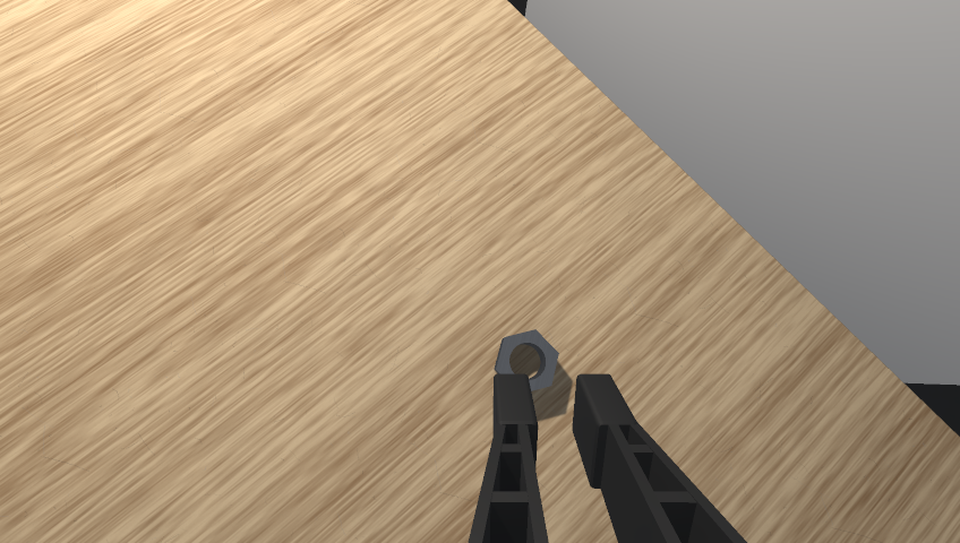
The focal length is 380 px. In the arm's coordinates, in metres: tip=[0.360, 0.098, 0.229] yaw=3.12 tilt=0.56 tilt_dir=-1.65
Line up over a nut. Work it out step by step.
Nut: at (542, 352)
Where the gripper would land: (504, 383)
Gap right in the picture ~ 0.021 m
Gap up in the picture ~ 0.017 m
Picture right, in the arm's axes = (cos(yaw), sin(yaw)) = (cos(3.12), sin(3.12)) = (-1.000, 0.022)
Picture up, in the arm's axes = (-sin(yaw), cos(yaw)) = (-0.022, -1.000)
Move = gap right * picture right + gap up * picture up = 0.021 * (-1.000, 0.022) + 0.017 * (-0.022, -1.000) = (-0.021, -0.017) m
New position = tip + move = (0.360, 0.098) + (-0.021, -0.017) = (0.339, 0.081) m
Distance to move = sqrt((-0.021)**2 + (-0.017)**2) = 0.027 m
Lined up to begin with (within 0.02 m)? 0.027 >= 0.02, so no
